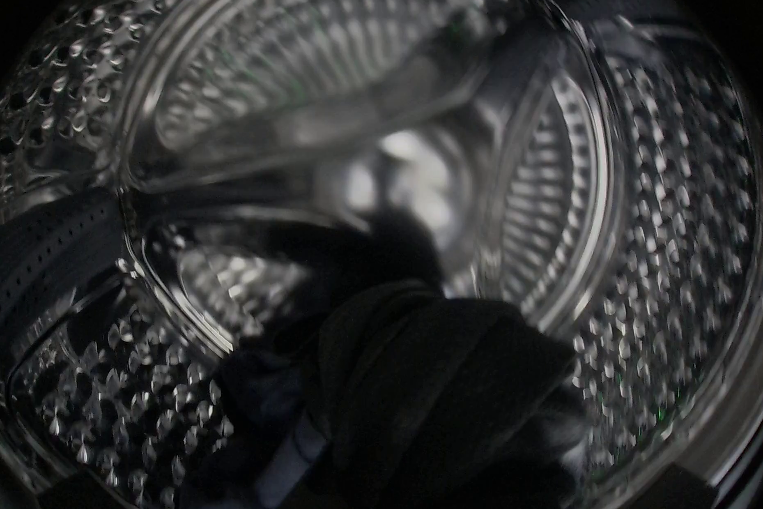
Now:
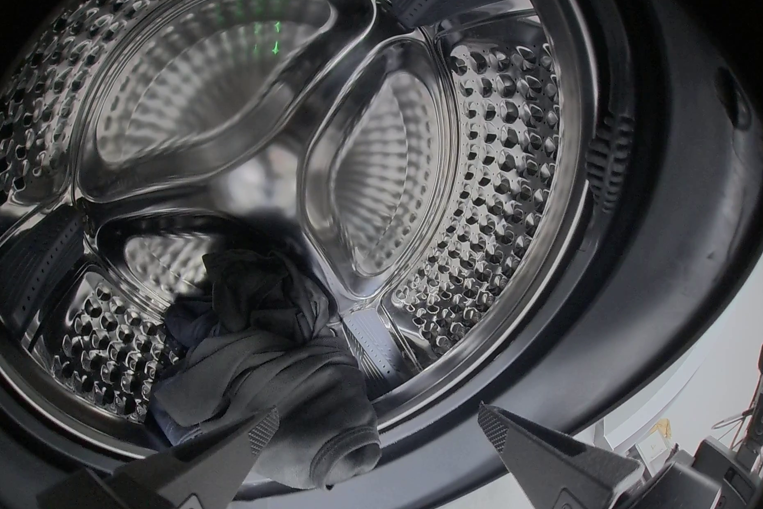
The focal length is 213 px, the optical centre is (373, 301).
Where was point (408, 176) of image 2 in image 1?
[577, 207]
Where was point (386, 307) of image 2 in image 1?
hidden
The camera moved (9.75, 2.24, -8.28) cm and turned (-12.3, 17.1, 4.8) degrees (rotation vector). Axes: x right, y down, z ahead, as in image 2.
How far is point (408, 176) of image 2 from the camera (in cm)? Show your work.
Match in image 1: (577, 207)
Lens distortion: too large to triangulate
Depth ≈ 26.0 cm
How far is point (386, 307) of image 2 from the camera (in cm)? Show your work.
Match in image 1: hidden, so can't triangulate
Depth ≈ 38.6 cm
